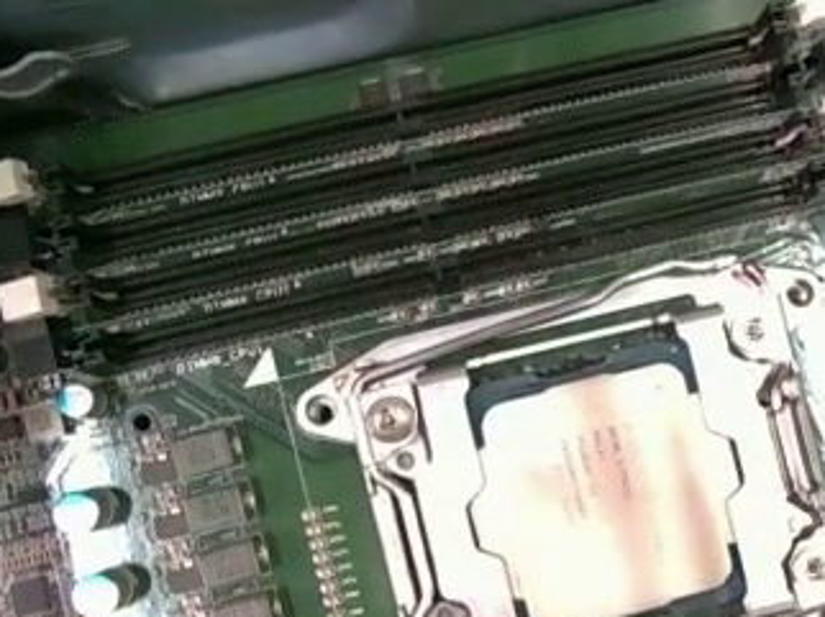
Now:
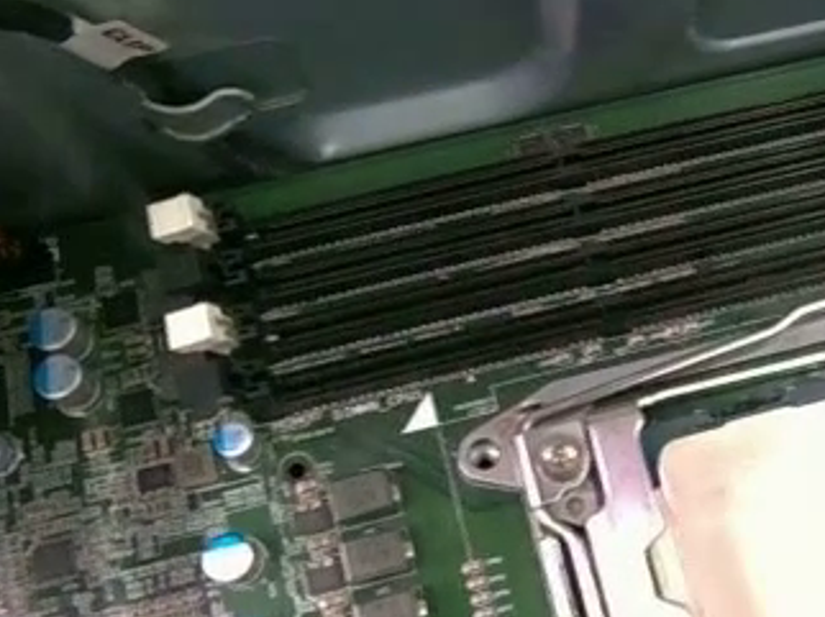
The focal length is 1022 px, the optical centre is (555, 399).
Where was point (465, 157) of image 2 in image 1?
[304, 102]
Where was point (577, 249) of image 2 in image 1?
[415, 208]
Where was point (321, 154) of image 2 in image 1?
[157, 96]
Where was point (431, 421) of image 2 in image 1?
[272, 375]
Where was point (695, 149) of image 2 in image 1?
[535, 104]
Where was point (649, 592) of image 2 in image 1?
[469, 543]
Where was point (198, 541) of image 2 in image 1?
[51, 490]
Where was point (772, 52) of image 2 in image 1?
out of view
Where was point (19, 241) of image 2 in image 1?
out of view
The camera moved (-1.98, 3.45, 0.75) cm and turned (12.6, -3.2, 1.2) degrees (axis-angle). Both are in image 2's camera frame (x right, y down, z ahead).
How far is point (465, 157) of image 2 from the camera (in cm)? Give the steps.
Same point in image 1: (304, 102)
Lens distortion: small
Corrected for the turn = (304, 102) rotated by (-12.6, 3.2, -1.2) degrees = (369, 341)
Parallax in y = 341 - 157 = 184 px
Pixels from centre = 341 - 399 = -58 px
Depth = (focal length * move down - pixels from centre * move ahead) / parallax = (1022 * 3.45 - (-58) * 0.75) / 184 = (3525.9 - (-43.5)) / 184 = 3569.4 / 184 = 19.4 cm
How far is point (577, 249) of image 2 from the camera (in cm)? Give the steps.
Same point in image 1: (415, 208)
Lens distortion: small
Corrected for the turn = (415, 208) rotated by (-12.6, 3.2, -1.2) degrees = (473, 438)
Parallax in y = 438 - 249 = 189 px
Pixels from centre = 438 - 399 = 39 px
Depth = (focal length * move down - pixels from centre * move ahead) / parallax = (1022 * 3.45 - 39 * 0.75) / 189 = (3525.9 - 29.25) / 189 = 3496.65 / 189 = 18.5 cm
